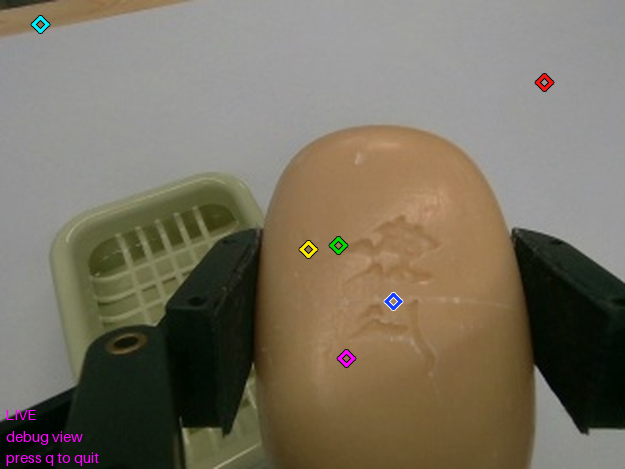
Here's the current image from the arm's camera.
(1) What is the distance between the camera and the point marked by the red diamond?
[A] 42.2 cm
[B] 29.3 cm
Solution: B
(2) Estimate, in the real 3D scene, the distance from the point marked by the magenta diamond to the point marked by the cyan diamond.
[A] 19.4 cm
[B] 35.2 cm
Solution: B
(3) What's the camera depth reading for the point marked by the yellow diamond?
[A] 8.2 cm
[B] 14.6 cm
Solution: A
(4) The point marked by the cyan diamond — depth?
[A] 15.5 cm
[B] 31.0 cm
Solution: B
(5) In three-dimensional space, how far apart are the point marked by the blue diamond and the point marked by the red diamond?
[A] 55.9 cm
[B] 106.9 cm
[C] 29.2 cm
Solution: C
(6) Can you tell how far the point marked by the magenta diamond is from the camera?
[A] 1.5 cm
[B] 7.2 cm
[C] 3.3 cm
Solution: B
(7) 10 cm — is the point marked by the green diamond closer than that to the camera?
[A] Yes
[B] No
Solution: A
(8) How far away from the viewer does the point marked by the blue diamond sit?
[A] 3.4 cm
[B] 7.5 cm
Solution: B
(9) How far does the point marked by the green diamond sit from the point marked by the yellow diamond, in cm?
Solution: 0.6 cm
